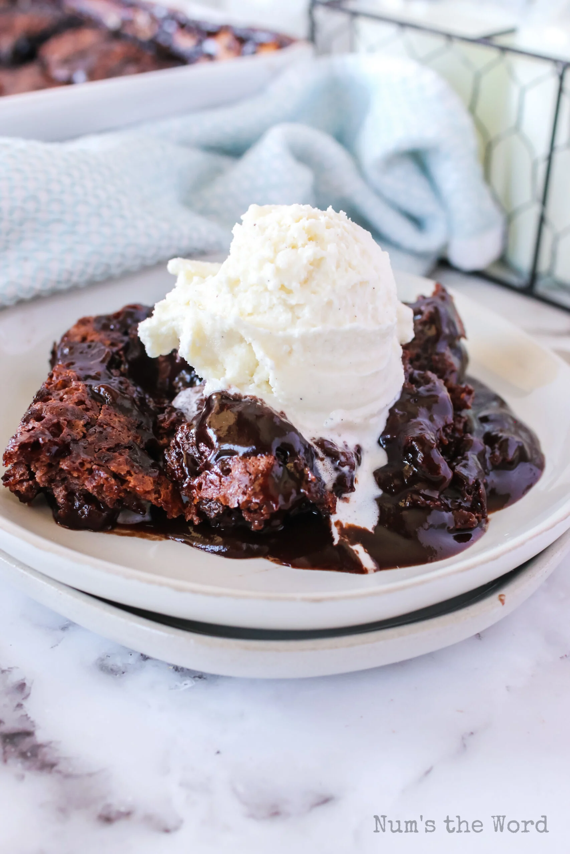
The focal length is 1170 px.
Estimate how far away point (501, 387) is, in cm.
38.9
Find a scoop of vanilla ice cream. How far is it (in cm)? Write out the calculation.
Location: (297, 333)
Endpoints: (233, 231), (374, 566)
Size in pixels = sqrt((374 - 233)**2 + (566 - 231)**2) = 363 px
True size ~ 10.2 cm
Depth = focal length * true size / size in pixels = 1170 * 10.2 / 363 = 32.9 cm
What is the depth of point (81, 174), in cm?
42.3
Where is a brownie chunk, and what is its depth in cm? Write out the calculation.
Location: (449, 435)
Endpoints: (437, 284), (457, 535)
Size in pixels = sqrt((457 - 437)**2 + (535 - 284)**2) = 252 px
True size ~ 7.4 cm
Depth = focal length * true size / size in pixels = 1170 * 7.4 / 252 = 34.4 cm
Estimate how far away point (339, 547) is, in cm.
31.3
